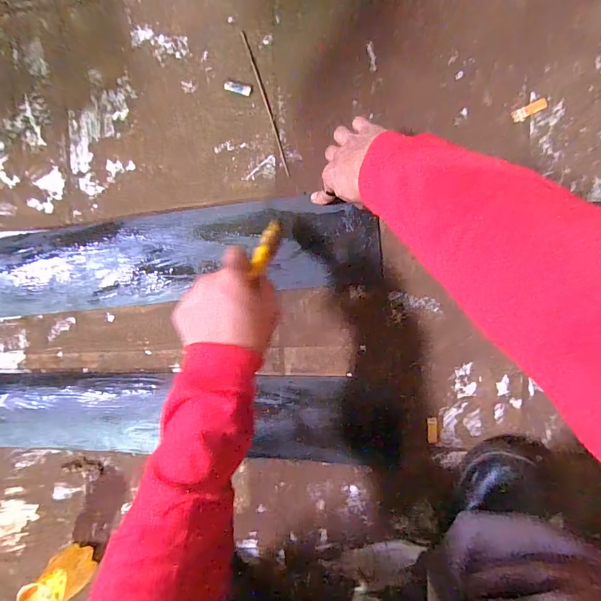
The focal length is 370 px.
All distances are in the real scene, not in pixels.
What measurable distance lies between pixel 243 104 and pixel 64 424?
1.725 feet

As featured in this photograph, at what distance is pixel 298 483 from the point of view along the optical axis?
0.51m

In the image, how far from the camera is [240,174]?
490mm

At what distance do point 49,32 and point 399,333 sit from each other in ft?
2.10

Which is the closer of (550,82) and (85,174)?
(550,82)

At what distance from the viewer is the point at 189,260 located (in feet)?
1.62

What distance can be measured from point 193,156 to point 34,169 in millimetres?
243

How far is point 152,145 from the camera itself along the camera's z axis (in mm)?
505

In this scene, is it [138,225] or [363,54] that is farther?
[138,225]

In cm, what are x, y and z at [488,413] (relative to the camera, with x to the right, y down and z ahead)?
(23.7, 14.2, 46.2)

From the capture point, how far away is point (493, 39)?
1.416ft

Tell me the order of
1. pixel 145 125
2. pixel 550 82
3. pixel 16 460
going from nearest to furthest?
1. pixel 550 82
2. pixel 145 125
3. pixel 16 460

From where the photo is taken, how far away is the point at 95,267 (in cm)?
52.0

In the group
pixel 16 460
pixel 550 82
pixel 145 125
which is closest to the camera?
pixel 550 82

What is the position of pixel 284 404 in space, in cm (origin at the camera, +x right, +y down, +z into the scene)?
(-2.1, 13.8, 48.8)

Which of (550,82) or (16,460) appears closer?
(550,82)

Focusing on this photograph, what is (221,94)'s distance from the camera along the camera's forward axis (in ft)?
1.58

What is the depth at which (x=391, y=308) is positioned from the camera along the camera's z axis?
47.2cm

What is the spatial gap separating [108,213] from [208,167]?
0.16m

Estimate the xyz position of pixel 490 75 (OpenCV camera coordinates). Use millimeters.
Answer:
(227, -268, 436)

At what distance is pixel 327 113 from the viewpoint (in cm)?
47.0

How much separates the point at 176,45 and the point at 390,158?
1.272ft

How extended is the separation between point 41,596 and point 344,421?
18.62 inches
